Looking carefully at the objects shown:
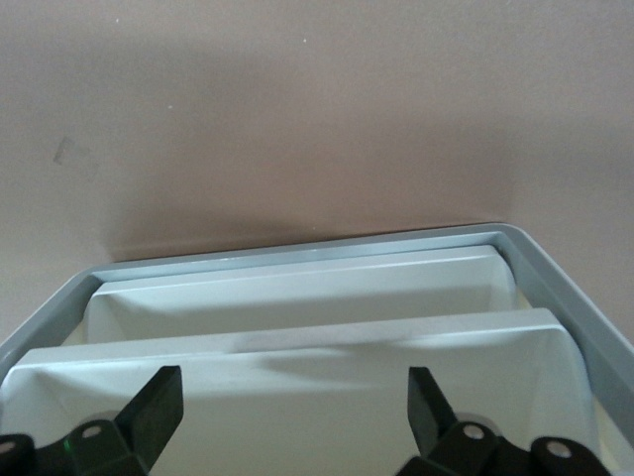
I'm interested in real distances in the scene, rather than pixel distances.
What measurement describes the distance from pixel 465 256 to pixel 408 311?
1.91 inches

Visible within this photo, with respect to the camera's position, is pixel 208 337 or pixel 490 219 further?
pixel 490 219

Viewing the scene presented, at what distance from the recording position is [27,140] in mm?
223

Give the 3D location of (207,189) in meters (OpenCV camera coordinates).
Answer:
(-0.068, -0.032, 0.233)

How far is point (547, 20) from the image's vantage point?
0.180 m

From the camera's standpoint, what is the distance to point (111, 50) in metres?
0.196

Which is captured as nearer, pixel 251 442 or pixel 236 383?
pixel 236 383

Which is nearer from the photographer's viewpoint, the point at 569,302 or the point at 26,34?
the point at 569,302

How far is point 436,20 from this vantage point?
0.183 metres

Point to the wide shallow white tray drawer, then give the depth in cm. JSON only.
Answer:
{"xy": [298, 338], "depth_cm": 17.1}

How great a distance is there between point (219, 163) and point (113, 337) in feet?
0.439

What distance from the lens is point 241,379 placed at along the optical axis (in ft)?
0.582

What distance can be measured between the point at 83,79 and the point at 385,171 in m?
0.172

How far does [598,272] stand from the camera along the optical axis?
25.1cm

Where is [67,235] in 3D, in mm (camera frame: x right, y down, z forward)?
(-169, -5, 255)

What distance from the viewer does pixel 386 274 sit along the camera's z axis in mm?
225

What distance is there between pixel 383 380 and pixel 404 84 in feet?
0.481

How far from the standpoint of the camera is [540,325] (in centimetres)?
15.5
